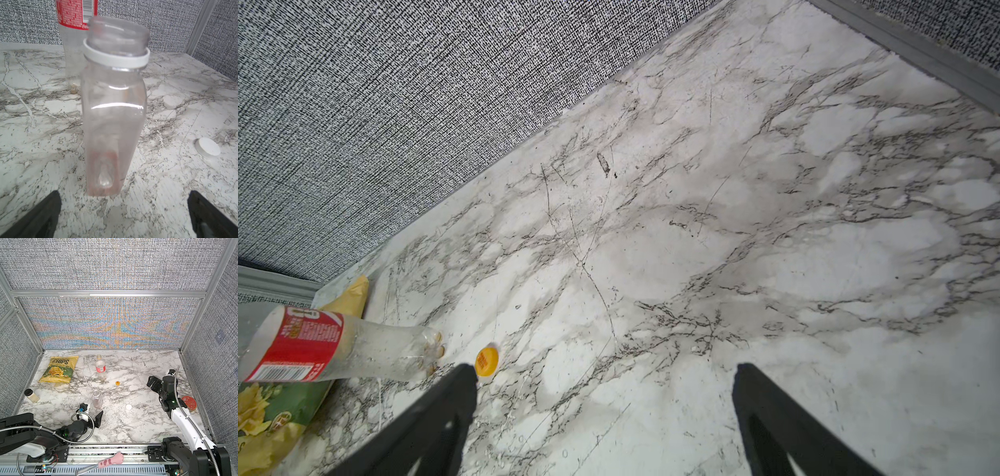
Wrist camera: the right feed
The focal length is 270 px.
1. Which way should the end effector shift to line up with the taller red-label bottle at (342, 350), left or right?
[A] right
[B] left
B
2. Report fingertip-to-orange cap at (486, 362) range.
[A] 112.4 centimeters
[B] 228.4 centimeters
[C] 55.3 centimeters
[D] 27.2 centimeters
D
3. How far forward must the end effector still travel before its fingertips come level with the taller red-label bottle at (342, 350)?
[A] 12.6 centimeters
[B] 6.8 centimeters
[C] 3.6 centimeters
[D] 23.5 centimeters
A
